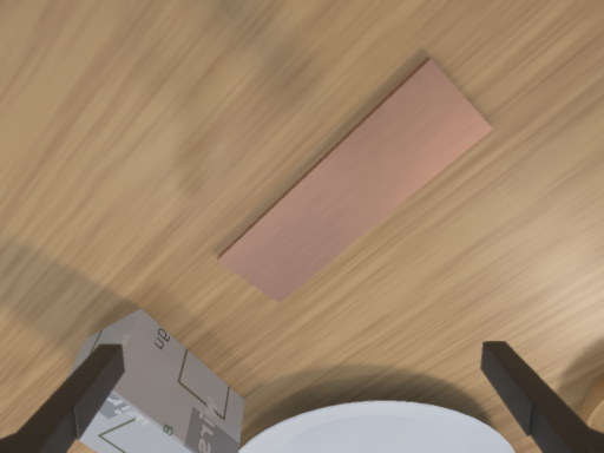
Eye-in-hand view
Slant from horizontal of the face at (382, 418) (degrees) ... 6
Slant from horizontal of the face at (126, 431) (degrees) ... 0
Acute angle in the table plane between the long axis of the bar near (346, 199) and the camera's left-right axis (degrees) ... 47
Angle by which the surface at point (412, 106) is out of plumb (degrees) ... 90
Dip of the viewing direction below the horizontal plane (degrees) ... 57
